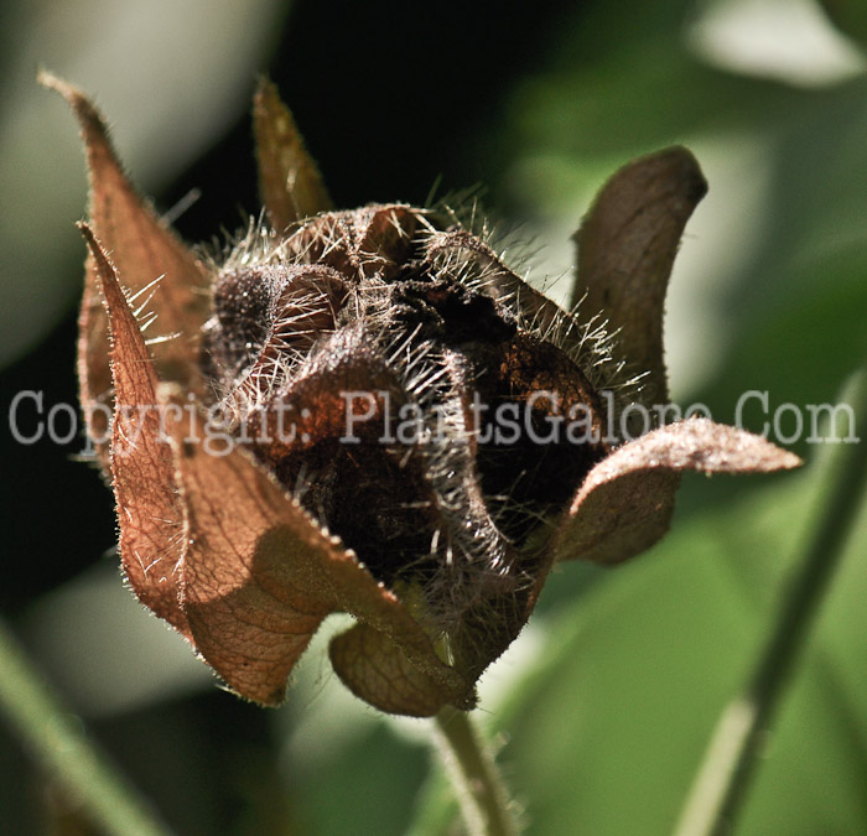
Q: Estimate, in the real 3D scene, the distance from the dried seed pod @ (377, 418) to the brown dried leaf @ (140, 458). Reply in plain English.
A: Estimated: 0.4 inches.
Q: How far back from the lens is the dried seed pod @ (377, 418)? Reply in plain English.
A: The depth is 3.1 inches.
Q: depth from camera for the spot at (150, 492)
Reply in plain English.
A: 3.2 inches or so.
Q: Given 2 inches, is the brown dried leaf @ (140, 458) nearer the camera than that?
A: No
Q: How much distance separates the camera from the spot at (348, 268)? Reply in plain English.
A: About 3.3 inches from the camera.
Q: Please report the distance between the lens and the spot at (576, 447). Reply in plain English.
A: About 3.3 inches.
Q: the depth at the spot at (520, 451)? Reply in plain English.
A: Depth: 3.3 inches.
